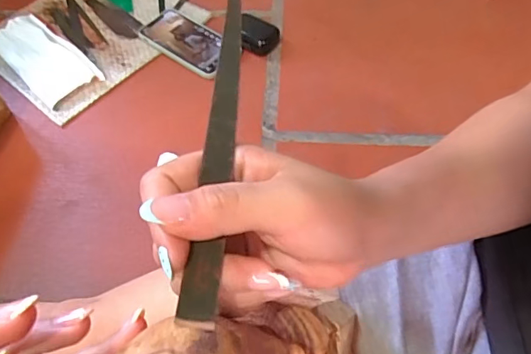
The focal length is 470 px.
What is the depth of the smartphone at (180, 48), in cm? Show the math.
Edges: (140, 29), (216, 72)
Actual size across the view ≈ 13.3 cm
Apparent size = √((216 − 140)² + (72 − 29)²) = 87 px
Distance = focal length × actual size / apparent size = 470 × 13.3 / 87 = 71.9 cm
